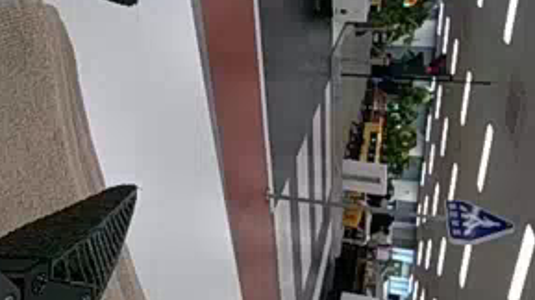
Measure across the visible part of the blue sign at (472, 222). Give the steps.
Physical span ≈ 46.6 cm
Endpoints: (447, 222), (510, 222)
Span in the image = 510 − 447 = 63 px
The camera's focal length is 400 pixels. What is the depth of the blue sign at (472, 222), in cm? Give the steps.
Depth = focal length × physical span / span in the image = 400 × 46.6 / 63 = 295.9 cm
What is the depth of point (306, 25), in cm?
484.4
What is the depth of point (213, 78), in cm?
247.5
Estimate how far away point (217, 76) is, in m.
2.535
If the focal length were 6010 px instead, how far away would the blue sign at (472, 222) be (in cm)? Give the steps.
Depth = focal length × physical span / span in the image = 6010 × 46.6 / 63 = 4445.5 cm
